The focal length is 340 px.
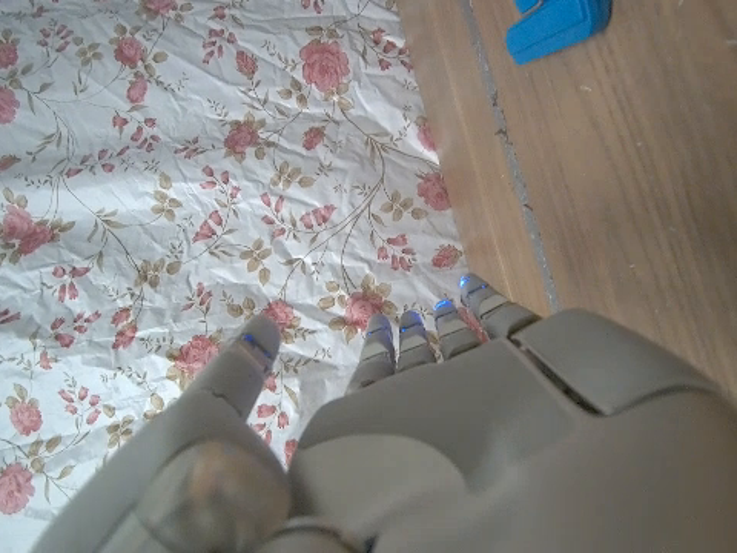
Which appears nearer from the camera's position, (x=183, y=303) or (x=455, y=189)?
(x=455, y=189)

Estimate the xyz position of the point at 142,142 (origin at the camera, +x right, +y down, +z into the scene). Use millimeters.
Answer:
(-367, -202, 607)

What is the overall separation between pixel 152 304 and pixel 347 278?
288 millimetres

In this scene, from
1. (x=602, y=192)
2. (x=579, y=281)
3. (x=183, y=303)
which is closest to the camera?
(x=602, y=192)

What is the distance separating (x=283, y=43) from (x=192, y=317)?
432 mm

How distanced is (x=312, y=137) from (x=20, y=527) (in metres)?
0.644

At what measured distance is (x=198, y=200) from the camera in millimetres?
570

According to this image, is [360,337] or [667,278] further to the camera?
[360,337]

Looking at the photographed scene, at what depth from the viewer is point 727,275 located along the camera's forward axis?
0.356ft

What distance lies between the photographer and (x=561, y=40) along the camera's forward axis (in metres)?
0.154

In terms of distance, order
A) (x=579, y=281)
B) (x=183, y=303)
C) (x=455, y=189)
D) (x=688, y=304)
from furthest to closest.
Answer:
(x=183, y=303) > (x=455, y=189) > (x=579, y=281) > (x=688, y=304)

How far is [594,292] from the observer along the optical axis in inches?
7.55

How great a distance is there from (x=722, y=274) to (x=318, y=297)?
44.8cm

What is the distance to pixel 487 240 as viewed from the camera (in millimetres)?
377

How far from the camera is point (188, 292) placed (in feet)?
1.762

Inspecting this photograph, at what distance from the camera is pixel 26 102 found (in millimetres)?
633

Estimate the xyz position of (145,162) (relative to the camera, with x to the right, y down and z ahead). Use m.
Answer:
(-0.350, -0.166, 0.586)

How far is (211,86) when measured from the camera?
60.3 centimetres

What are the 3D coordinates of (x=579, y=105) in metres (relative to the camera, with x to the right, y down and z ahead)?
(0.108, -0.080, 0.167)

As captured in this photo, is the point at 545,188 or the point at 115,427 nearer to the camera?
the point at 545,188

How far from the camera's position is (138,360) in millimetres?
517

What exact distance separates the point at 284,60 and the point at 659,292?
0.623 meters

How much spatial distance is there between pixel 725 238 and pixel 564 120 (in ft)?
0.340
